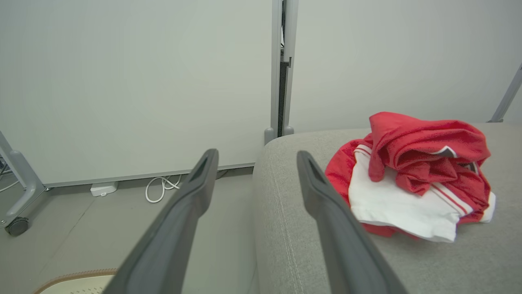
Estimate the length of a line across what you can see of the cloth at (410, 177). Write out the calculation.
Real span ≈ 12.9 cm
Edges: (404, 231), (418, 119)
Span in the image = √((418 − 404)² + (231 − 119)²) = 113 px
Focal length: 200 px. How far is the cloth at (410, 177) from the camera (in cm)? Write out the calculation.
Distance from the camera = focal length × real span ÷ span in the image = 200 × 12.9 ÷ 113 = 22.8 cm
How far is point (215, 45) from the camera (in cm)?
60.5
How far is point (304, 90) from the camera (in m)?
0.72
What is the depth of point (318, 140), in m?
0.46
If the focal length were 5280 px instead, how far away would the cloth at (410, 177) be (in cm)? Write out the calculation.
Distance from the camera = focal length × real span ÷ span in the image = 5280 × 12.9 ÷ 113 = 602.8 cm
